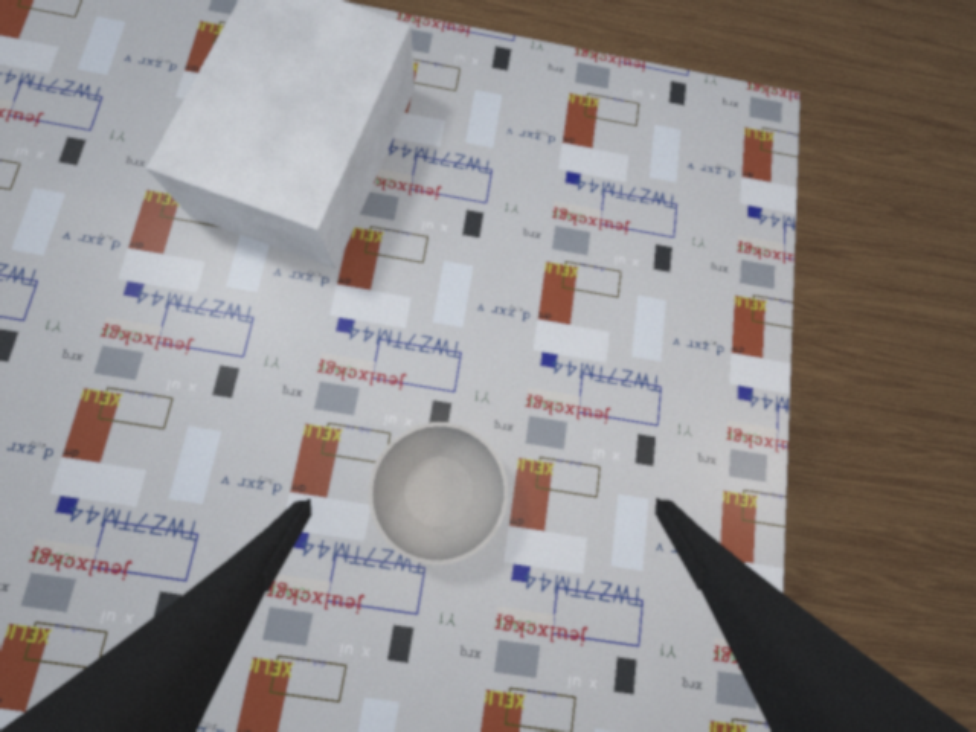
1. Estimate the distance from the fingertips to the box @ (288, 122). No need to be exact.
~0.39 m
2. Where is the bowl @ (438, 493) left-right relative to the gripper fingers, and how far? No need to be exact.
left 0.04 m
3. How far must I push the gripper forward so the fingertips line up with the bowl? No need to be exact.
~0.28 m
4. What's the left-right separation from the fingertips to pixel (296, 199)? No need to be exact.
left 0.13 m
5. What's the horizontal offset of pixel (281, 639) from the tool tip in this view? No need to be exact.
left 0.15 m
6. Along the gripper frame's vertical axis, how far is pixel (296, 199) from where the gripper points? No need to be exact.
up 0.07 m
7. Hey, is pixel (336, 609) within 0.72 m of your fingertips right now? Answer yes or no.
yes
